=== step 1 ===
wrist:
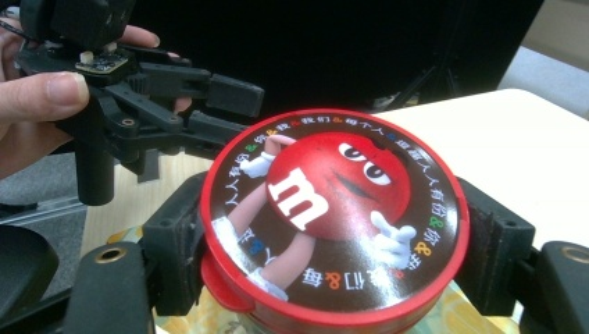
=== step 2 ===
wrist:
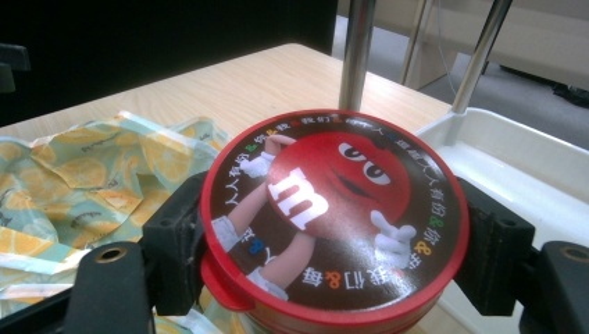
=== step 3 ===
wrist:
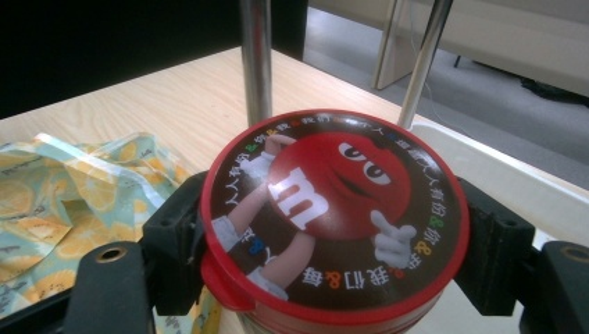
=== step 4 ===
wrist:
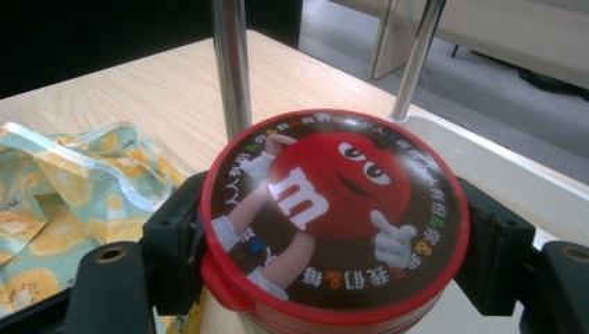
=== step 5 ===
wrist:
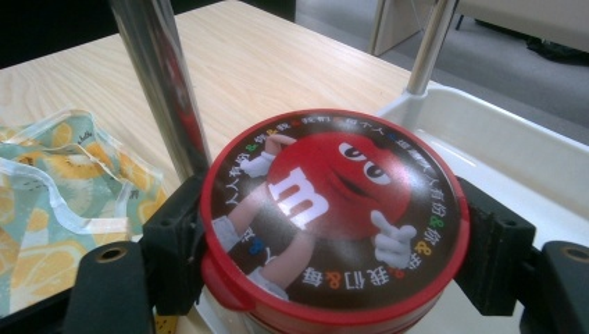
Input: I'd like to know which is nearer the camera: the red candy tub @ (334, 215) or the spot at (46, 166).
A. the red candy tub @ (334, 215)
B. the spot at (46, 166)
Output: A. the red candy tub @ (334, 215)
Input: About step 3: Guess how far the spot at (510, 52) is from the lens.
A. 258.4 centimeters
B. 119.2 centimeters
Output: B. 119.2 centimeters
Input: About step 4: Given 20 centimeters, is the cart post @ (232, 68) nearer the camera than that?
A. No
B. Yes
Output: B. Yes
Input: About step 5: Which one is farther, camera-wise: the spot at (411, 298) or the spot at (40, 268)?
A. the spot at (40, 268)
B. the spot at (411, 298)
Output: A. the spot at (40, 268)
